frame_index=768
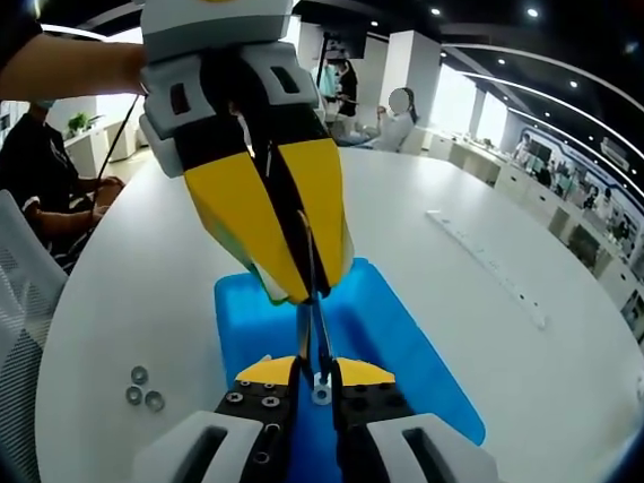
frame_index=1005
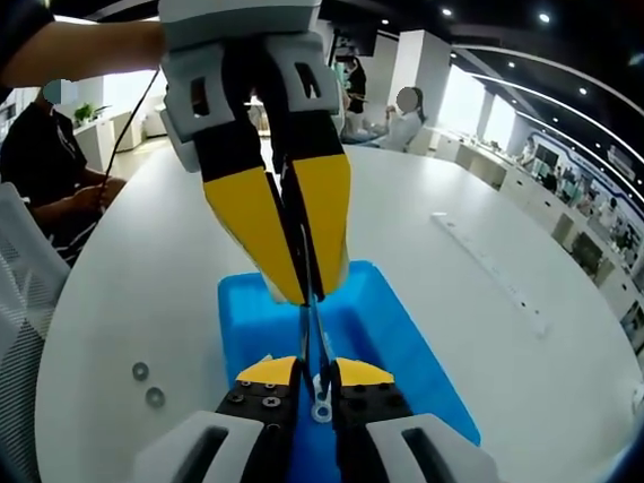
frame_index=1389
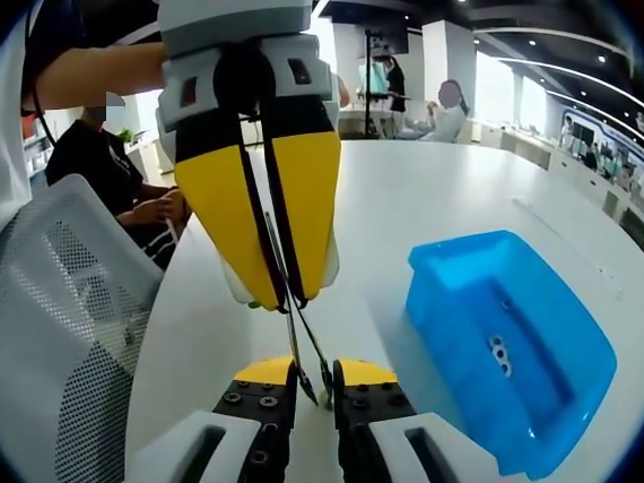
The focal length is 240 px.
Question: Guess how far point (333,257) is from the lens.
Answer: 2.5 inches, roughly.

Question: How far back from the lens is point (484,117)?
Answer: Depth: 132.2 inches.

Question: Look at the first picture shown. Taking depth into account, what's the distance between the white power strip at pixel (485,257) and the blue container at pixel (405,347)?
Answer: Just about 11.2 inches.

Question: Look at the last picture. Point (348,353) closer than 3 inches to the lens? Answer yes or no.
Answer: No.

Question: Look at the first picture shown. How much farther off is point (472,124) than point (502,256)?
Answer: By about 152.9 inches.

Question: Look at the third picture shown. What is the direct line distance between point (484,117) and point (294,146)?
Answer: Looks like 202.2 inches.

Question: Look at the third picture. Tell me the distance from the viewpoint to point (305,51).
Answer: Somewhere near 3.4 inches.

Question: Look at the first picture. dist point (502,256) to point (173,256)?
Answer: Best guess: 20.0 inches.

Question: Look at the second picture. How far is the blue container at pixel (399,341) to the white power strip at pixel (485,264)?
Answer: Around 10.5 inches, point to point.

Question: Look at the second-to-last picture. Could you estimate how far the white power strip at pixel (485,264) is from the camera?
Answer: Estimated at 12.6 inches.

